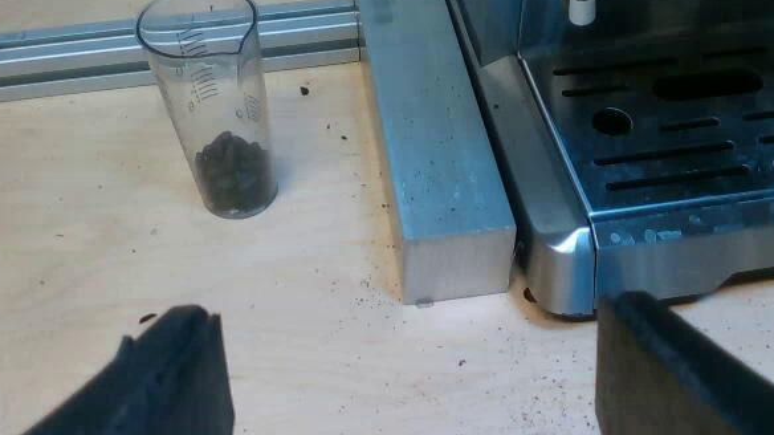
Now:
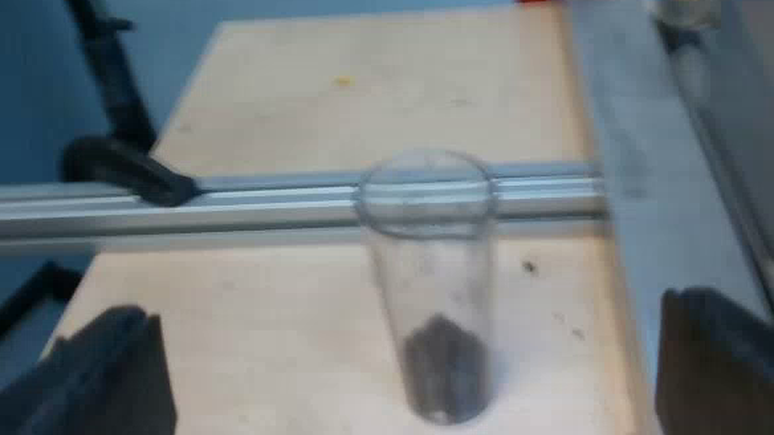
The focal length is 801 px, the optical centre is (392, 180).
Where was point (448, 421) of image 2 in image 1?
[240, 214]
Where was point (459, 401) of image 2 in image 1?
[245, 197]
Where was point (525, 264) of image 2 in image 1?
[301, 89]
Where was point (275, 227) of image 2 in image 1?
[69, 75]
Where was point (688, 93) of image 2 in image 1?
out of view
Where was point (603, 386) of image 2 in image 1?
[365, 176]
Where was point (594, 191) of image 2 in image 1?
[353, 22]
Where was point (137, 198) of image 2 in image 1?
out of view
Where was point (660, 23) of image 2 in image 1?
out of view
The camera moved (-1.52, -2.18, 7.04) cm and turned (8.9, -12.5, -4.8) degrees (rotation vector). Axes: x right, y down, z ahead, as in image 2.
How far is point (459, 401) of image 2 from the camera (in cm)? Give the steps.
Match in image 1: (245, 197)
Lens distortion: small
Without the rotation = (245, 197) rotated by (-8.9, 12.5, 4.8) degrees = (415, 317)
Shift in y = 317 - 401 = -84 px
Pixels from centre = 317 - 180 = 137 px
Depth = (focal length * move down - pixels from centre * move ahead) / shift = (801 * (-2.18) - 137 * 7.04) / (-84) = (-1746.18 - 964.48) / (-84) = -2710.66 / (-84) = 32.3 cm
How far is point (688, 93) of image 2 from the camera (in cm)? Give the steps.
Match in image 1: out of view, so can't triangulate
Estimated depth ~ 42.9 cm
